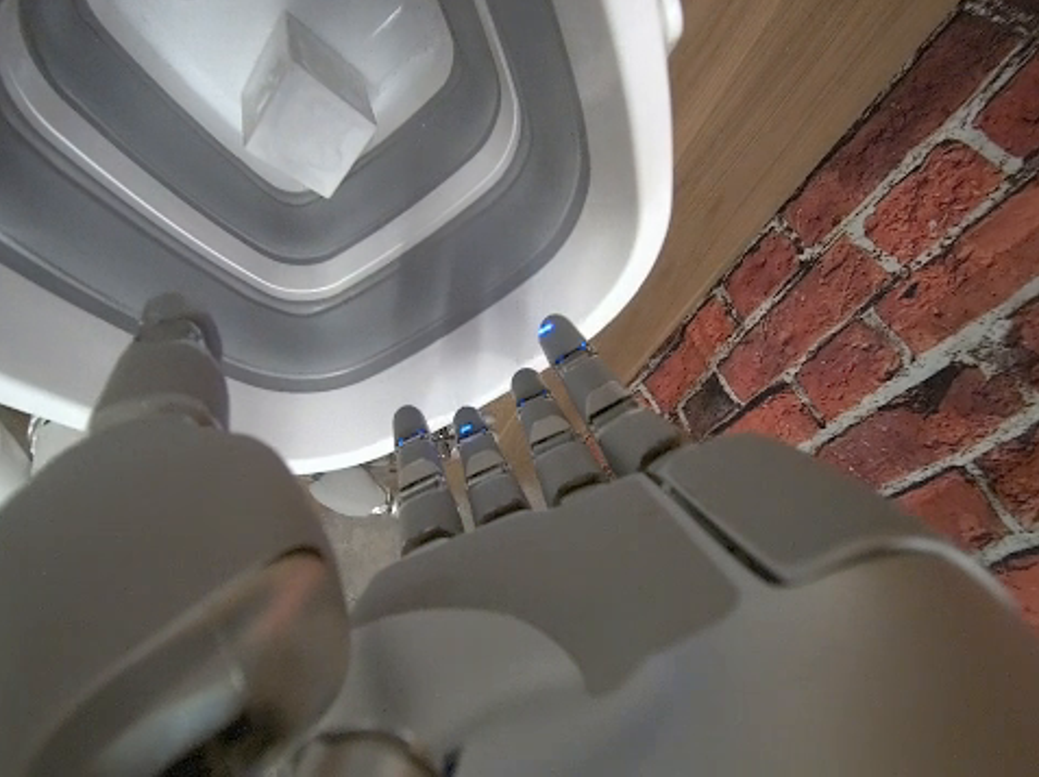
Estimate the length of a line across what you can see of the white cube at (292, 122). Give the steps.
Real span ≈ 7.1 cm
Edges: (263, 163), (342, 56)
Apparent span = sqrt((342 - 263)^2 + (163 - 56)^2) = 133 px
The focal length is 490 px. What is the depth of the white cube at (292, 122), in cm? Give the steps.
Distance from the camera = focal length * real span / apparent span = 490 * 7.1 / 133 = 26.2 cm
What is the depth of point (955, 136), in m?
0.391
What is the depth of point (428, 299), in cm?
26.9
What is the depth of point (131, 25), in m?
0.246
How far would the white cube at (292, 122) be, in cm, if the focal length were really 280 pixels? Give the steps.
Distance from the camera = focal length * real span / apparent span = 280 * 7.1 / 133 = 14.9 cm
